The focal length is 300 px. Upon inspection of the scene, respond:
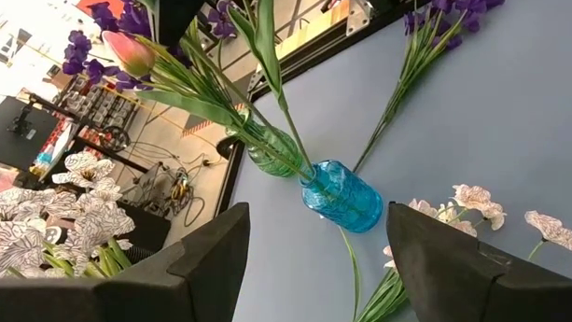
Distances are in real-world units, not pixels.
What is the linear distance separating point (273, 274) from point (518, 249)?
0.302m

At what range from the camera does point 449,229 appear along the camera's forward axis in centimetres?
8.1

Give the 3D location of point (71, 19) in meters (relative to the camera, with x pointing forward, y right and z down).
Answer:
(4.533, -3.203, -2.116)

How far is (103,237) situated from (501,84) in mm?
406

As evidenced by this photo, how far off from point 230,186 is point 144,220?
2297mm

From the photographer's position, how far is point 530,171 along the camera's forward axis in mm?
277

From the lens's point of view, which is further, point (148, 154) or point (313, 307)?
point (148, 154)

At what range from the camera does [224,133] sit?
9.435 feet

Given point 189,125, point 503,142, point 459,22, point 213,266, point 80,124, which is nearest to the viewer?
point 213,266

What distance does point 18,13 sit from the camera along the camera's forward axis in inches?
163.95

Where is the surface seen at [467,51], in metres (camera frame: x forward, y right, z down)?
(0.388, 0.237, -0.143)

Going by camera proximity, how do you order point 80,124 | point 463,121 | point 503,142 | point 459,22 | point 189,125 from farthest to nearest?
point 189,125 → point 80,124 → point 459,22 → point 463,121 → point 503,142

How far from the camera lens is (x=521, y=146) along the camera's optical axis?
0.292m

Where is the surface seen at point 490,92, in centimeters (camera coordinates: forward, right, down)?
(34.0, 23.5, -7.8)

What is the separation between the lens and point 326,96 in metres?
0.558

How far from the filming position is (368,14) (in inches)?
21.64

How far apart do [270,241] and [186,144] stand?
316.3cm

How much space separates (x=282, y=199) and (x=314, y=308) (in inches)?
7.37

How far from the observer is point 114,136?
3404mm

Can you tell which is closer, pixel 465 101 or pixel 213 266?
pixel 213 266

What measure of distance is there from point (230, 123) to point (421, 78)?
11.05 inches

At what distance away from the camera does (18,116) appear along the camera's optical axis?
102.53 inches

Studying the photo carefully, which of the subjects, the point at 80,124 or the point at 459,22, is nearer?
the point at 459,22
